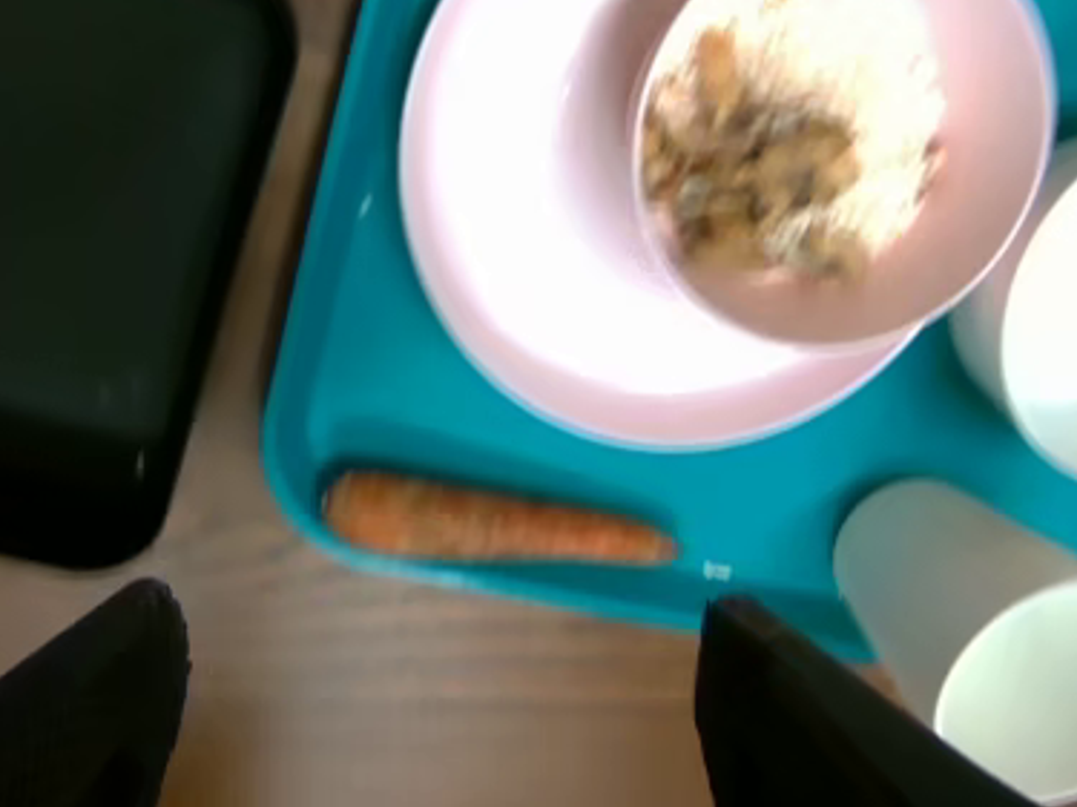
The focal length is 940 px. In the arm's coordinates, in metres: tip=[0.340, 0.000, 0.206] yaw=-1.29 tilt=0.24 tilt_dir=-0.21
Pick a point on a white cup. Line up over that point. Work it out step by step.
White cup: at (1032, 653)
Spot straight below the gripper: (369, 243)
Offset right in the picture: about 0.194 m
Offset up in the picture: about -0.112 m
Picture right, in the arm's axes = (cos(yaw), sin(yaw)) = (cos(-1.29), sin(-1.29)) = (0.277, -0.961)
Picture up, in the arm's axes = (-sin(yaw), cos(yaw)) = (0.961, 0.277)
Move = offset right * picture right + offset up * picture up = 0.194 * (0.277, -0.961) + (-0.112) * (0.961, 0.277) = (-0.054, -0.217) m
Goal = tip + move = (0.340, 0.000) + (-0.054, -0.217) = (0.286, -0.217) m
Length of the move = sqrt((-0.054)^2 + (-0.217)^2) = 0.224 m
Lined up before the move (within 0.02 m)? 0.224 >= 0.02, so no
